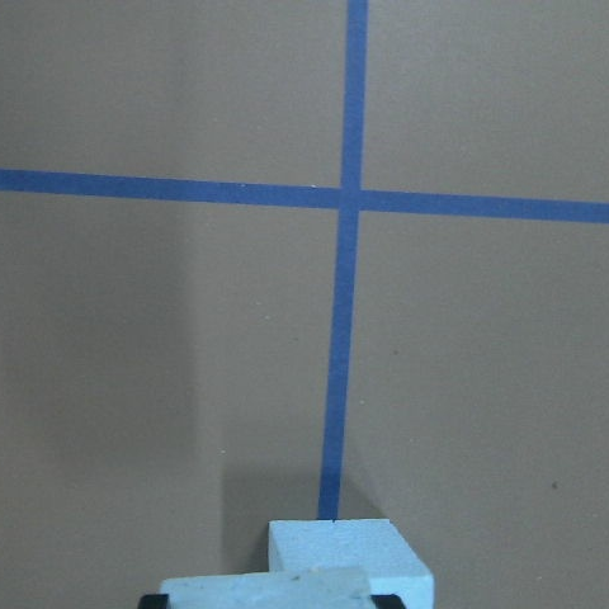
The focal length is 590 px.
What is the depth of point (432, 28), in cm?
26.5
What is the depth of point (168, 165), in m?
0.261
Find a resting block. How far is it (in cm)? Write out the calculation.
Position in the image: (372, 544)
Endpoints: (270, 529), (430, 573)
Span in the image = √((430 - 270)² + (573 - 529)²) = 166 px
True span ≈ 6.9 cm
Distance from the camera = focal length · true span / span in the image = 590 · 6.9 / 166 = 24.5 cm
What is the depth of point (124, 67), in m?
0.259
